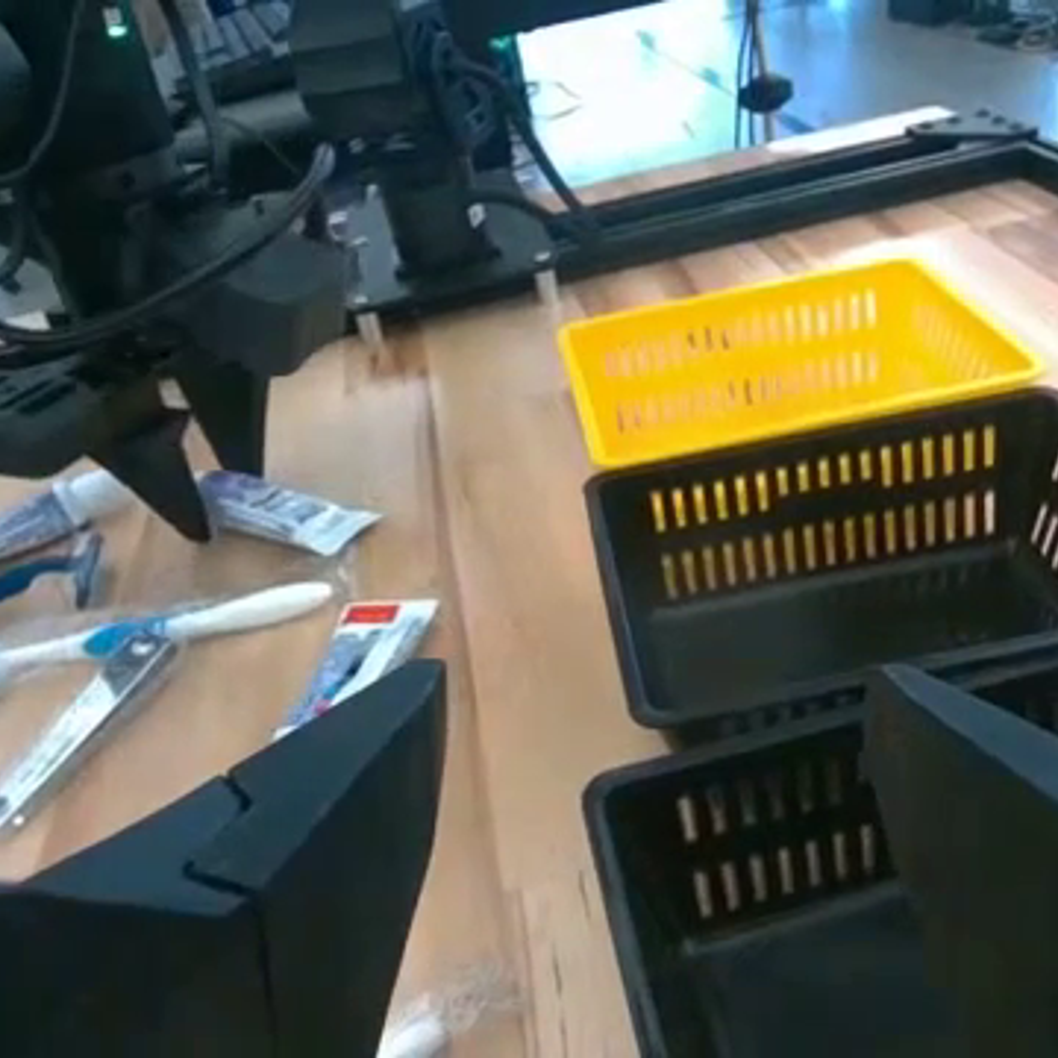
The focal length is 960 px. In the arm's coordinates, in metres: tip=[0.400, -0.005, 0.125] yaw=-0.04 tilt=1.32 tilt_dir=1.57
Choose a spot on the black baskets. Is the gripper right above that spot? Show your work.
Black baskets: pixel (915, 556)
Where the gripper would land: below the image
Offset right in the image ~ 0.080 m
Offset up in the image ~ 0.181 m
Image right, in the arm's axes = (cos(yaw), sin(yaw)) = (cos(-0.04), sin(-0.04)) = (0.999, -0.040)
Image up, in the arm's axes = (-sin(yaw), cos(yaw)) = (0.040, 0.999)
Move = offset right * image right + offset up * image up = 0.080 * (0.999, -0.040) + 0.181 * (0.040, 0.999) = (0.087, 0.178) m
Target = tip + move = (0.400, -0.005) + (0.087, 0.178) = (0.487, 0.173) m
Length of the move = sqrt(0.087**2 + 0.178**2) = 0.198 m
Lined up (within 0.02 m)? 0.198 >= 0.02, so no
